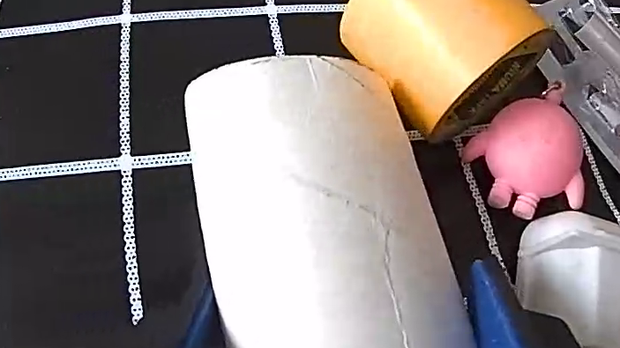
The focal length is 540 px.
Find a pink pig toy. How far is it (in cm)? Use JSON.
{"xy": [533, 147], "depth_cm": 14.2}
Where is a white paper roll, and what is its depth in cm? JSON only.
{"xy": [329, 289], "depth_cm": 9.4}
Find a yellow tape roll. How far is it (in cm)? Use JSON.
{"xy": [444, 32], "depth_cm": 12.9}
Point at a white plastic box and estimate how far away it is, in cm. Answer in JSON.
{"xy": [610, 297], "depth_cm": 11.9}
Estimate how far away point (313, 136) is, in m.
0.11
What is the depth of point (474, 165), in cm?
15.9
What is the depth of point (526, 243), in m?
0.14
